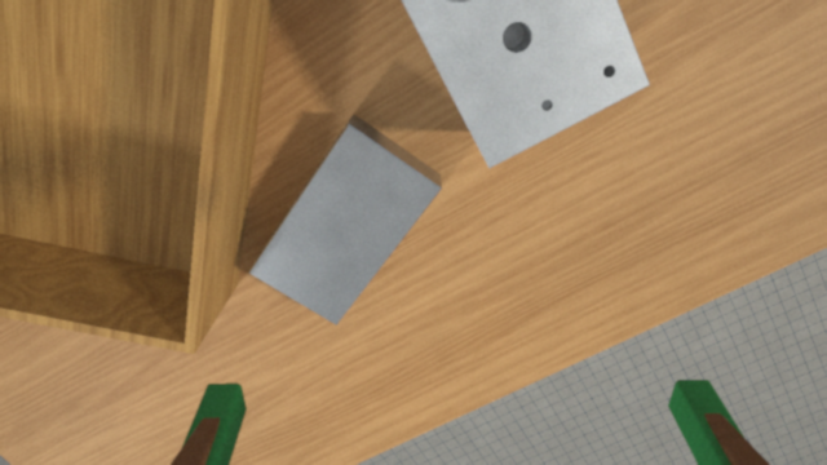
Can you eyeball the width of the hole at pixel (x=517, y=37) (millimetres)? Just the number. 11
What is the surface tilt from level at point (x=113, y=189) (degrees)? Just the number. 0
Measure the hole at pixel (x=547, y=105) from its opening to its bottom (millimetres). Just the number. 4
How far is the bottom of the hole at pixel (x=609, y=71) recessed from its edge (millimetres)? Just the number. 9
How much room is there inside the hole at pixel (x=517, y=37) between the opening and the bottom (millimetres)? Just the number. 18
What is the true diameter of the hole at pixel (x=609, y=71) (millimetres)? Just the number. 5
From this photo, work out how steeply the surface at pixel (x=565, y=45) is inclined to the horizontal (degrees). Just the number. 0
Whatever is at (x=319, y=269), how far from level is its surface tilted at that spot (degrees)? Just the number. 0
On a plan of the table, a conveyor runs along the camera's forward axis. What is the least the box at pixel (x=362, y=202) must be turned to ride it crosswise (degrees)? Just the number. 54
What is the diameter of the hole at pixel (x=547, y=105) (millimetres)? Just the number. 4
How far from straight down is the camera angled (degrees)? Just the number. 23
